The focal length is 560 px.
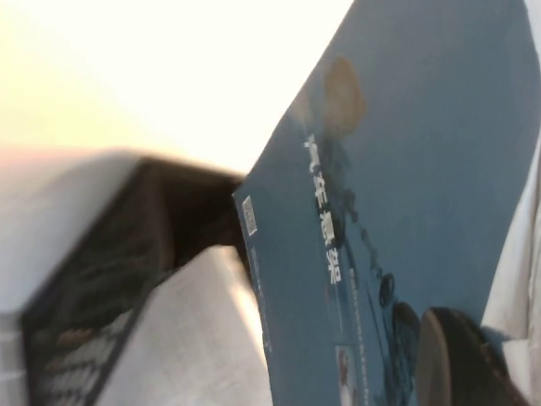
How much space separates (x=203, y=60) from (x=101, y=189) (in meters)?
0.145

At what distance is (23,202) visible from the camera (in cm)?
43.3

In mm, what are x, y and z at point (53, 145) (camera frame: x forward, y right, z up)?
(395, -152, 40)

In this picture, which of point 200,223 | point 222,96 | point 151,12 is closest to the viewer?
point 151,12

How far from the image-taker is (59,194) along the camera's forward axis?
44.0 cm

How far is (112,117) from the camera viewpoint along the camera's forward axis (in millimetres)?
392

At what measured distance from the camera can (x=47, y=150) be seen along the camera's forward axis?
397 mm

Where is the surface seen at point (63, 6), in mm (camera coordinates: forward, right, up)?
(313, -115, 109)

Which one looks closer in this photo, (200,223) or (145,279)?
(145,279)

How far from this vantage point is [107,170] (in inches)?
17.24

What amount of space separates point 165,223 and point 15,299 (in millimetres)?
227

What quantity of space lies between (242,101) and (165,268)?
0.455 feet

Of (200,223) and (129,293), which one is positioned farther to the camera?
(200,223)

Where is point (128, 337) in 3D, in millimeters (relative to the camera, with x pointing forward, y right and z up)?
(419, -106, -100)

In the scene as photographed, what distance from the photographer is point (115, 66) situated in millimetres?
358

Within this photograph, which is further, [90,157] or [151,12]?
[90,157]

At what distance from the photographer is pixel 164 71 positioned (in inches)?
14.76

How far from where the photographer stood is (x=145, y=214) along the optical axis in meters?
0.425

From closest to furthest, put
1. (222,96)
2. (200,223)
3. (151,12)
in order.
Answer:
(151,12)
(222,96)
(200,223)

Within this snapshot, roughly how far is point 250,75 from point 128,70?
8.9cm

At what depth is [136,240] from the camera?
16.87 inches

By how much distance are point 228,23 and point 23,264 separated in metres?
0.292

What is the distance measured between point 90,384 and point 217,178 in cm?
19.6
